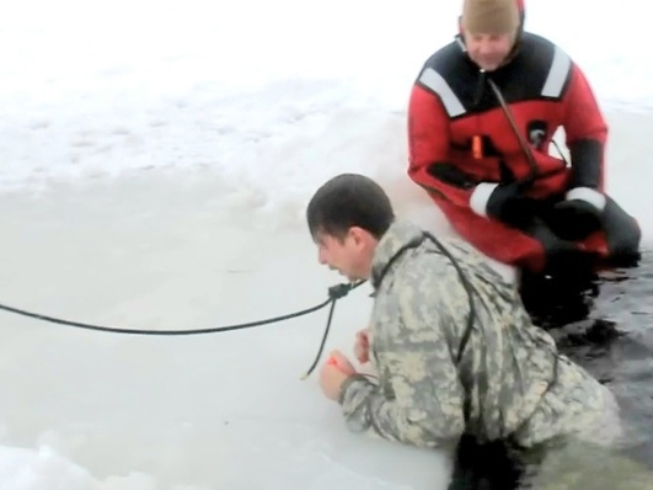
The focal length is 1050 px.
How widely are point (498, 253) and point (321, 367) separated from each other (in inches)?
39.1

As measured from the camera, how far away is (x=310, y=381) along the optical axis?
2.94 metres

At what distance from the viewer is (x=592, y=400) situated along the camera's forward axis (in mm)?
2547

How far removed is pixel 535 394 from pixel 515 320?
0.59 feet

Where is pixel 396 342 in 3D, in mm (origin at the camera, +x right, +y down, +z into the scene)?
(159, 222, 2385)

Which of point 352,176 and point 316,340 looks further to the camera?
point 316,340

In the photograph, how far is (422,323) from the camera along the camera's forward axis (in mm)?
2349

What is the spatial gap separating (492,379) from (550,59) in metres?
1.56

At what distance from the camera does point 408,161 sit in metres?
4.27

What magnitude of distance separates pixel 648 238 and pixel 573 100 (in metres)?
0.63

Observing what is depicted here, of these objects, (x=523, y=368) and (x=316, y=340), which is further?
(x=316, y=340)

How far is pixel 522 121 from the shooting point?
3.63m

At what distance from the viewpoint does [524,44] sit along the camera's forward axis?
11.8 ft

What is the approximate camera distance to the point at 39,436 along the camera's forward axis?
8.76 ft

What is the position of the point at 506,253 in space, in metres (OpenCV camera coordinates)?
(0.62, 0.03, 3.65)

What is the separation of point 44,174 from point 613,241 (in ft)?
8.56

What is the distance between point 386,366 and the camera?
2.44 m

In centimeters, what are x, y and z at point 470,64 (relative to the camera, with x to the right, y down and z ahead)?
(50, -62, 361)

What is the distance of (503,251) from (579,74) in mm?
675

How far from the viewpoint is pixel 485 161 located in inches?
148

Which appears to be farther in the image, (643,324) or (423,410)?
(643,324)
